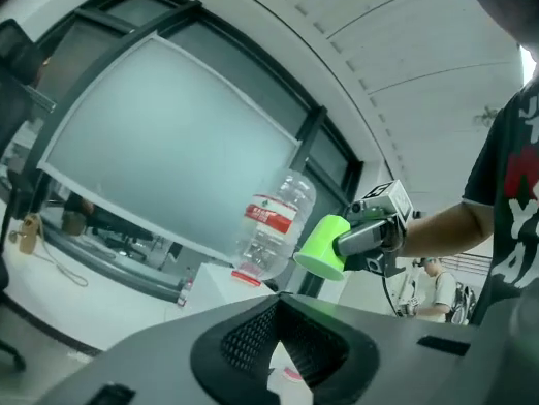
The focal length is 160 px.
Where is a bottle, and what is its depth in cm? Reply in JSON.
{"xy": [278, 212], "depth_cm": 53.2}
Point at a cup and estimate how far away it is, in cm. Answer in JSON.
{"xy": [317, 256], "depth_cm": 17.6}
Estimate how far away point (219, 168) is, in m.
1.045
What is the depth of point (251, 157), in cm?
117.1
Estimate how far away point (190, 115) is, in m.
0.875
